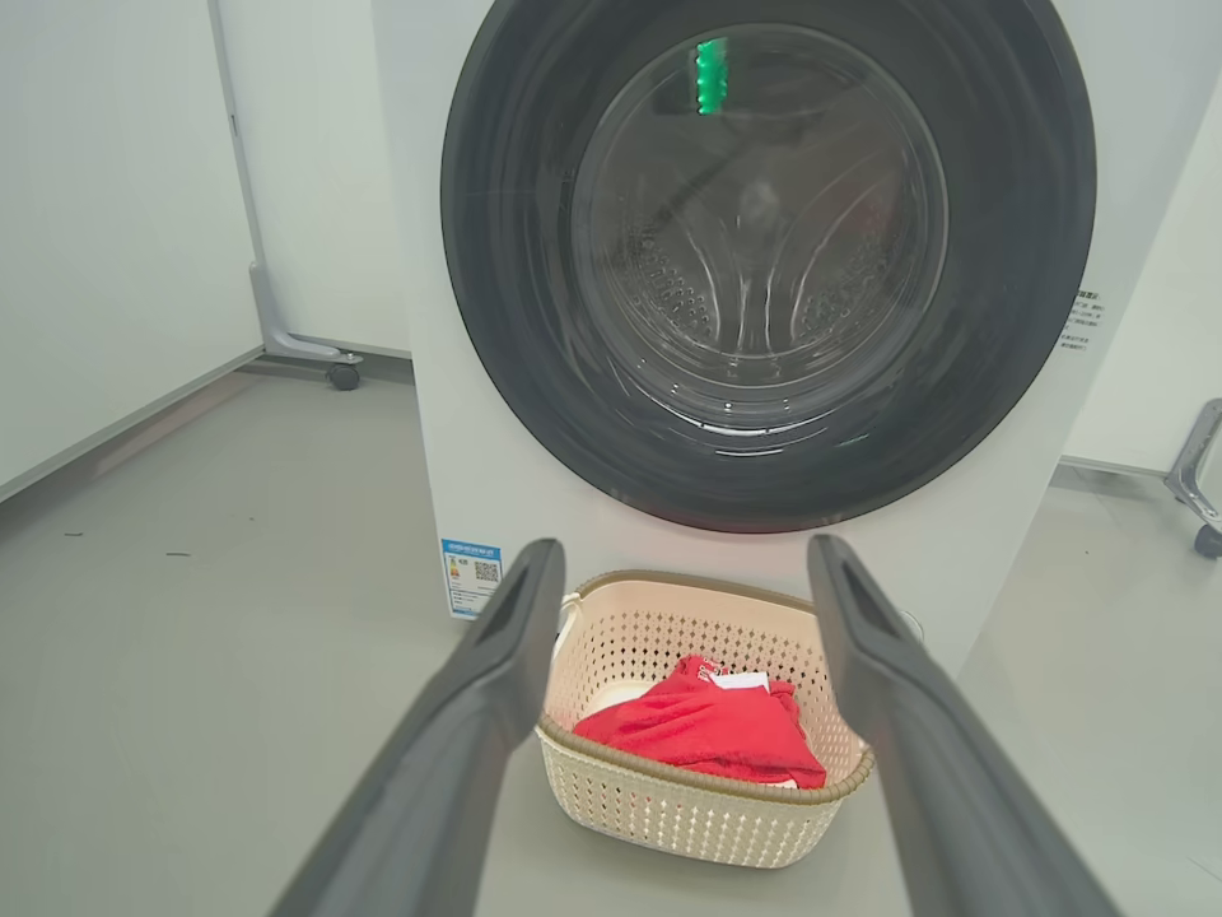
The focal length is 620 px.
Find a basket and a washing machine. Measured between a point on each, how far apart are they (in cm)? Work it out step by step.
Basket: at (649, 619), depth: about 63.2 cm
Washing machine: at (779, 214), depth: about 49.8 cm
Gap across the image: about 37.0 cm
Depth gap = 63.2 - 49.8 = 13.4 cm
Straight-line distance = sqrt(gap across the image^2 + depth gap^2) = sqrt(37.0^2 + 13.4^2) = 39.4 cm
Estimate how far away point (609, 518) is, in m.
0.620
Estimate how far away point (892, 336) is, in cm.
51.0
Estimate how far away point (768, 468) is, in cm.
54.3
